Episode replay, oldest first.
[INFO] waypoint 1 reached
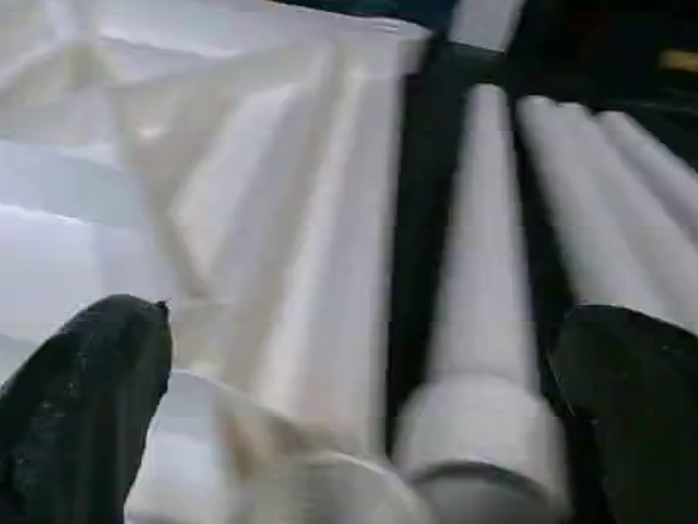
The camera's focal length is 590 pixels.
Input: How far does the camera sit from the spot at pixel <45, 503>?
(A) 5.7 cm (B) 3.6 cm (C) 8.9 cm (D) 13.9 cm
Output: A
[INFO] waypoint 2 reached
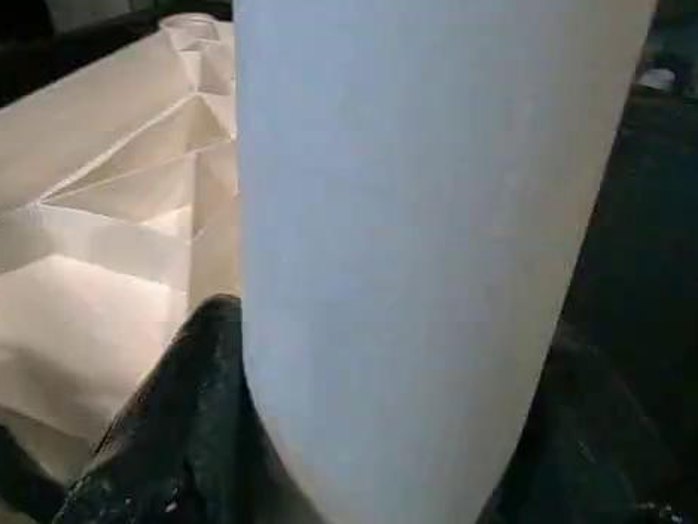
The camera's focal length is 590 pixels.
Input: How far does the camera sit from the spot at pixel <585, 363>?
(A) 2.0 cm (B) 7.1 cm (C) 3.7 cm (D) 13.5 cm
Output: B
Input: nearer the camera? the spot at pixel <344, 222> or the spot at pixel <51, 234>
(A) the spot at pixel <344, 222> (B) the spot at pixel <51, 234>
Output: A
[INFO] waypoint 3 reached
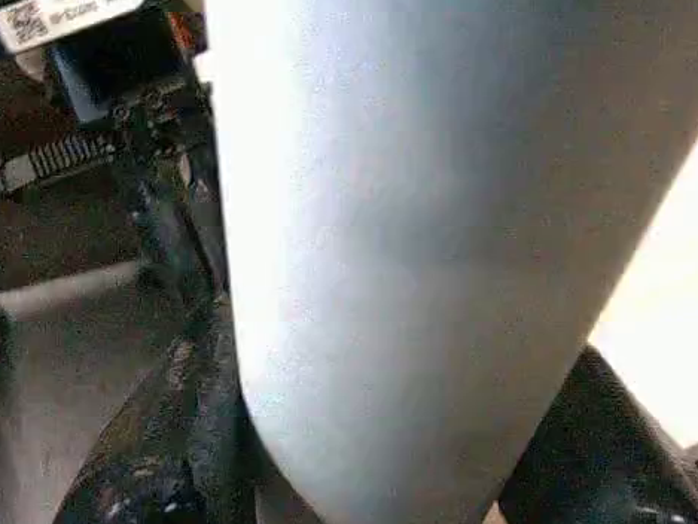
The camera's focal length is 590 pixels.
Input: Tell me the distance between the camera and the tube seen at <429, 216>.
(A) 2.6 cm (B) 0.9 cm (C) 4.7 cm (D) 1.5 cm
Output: C
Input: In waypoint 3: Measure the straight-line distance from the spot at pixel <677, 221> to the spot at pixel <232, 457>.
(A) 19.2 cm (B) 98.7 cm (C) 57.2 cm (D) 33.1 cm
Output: A
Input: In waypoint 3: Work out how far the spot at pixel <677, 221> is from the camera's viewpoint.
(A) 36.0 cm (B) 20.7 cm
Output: B
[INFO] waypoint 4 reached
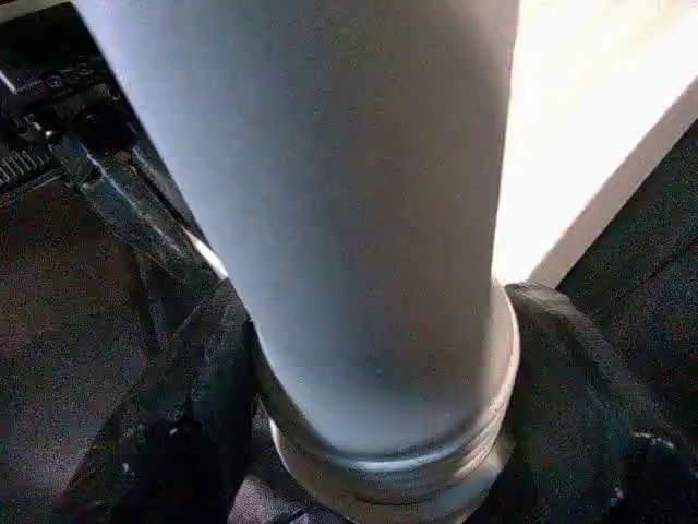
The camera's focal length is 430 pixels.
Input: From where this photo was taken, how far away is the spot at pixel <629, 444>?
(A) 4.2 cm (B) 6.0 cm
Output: B
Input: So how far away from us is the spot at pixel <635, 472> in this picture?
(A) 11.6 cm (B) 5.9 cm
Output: B
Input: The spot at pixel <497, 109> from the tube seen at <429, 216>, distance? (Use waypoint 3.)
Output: 1.0 cm
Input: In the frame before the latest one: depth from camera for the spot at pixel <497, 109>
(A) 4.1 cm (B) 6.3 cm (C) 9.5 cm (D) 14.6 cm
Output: A
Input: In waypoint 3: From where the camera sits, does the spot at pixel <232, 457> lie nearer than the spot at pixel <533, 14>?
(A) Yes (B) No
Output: B
